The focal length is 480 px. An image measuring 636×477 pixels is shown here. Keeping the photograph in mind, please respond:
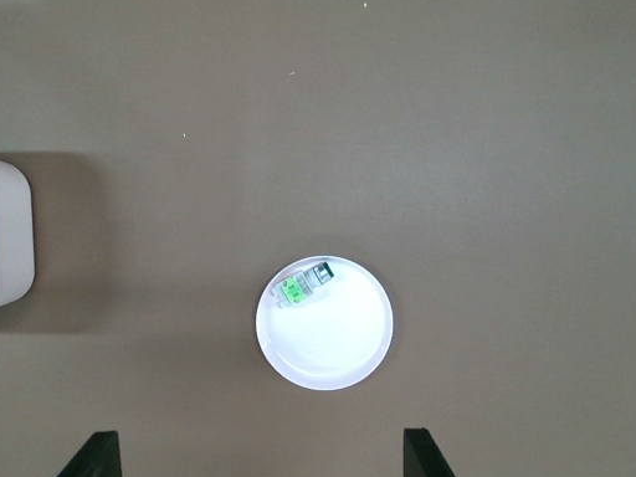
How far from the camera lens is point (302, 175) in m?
0.656

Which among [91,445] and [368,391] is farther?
[368,391]

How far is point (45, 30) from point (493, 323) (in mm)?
735

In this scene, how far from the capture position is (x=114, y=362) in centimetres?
66.8

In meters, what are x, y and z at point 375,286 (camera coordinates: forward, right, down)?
(0.651, 0.077, 0.065)

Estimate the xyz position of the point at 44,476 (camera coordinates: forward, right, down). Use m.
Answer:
(0.676, -0.410, 0.356)

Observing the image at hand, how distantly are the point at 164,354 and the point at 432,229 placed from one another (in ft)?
1.355

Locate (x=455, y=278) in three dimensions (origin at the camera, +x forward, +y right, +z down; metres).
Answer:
(0.659, 0.185, 0.055)

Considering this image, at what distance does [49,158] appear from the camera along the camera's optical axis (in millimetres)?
658

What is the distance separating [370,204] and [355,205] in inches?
0.79

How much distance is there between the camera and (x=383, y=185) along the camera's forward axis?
0.655 meters

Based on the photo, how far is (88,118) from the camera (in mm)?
656

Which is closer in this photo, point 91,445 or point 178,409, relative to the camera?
point 91,445

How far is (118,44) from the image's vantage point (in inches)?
25.69

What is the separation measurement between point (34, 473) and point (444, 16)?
0.870m

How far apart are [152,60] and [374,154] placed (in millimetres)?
327

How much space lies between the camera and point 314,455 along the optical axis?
26.38 inches

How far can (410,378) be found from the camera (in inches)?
26.17

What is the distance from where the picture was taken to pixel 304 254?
661 mm

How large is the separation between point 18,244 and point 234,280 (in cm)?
28.7
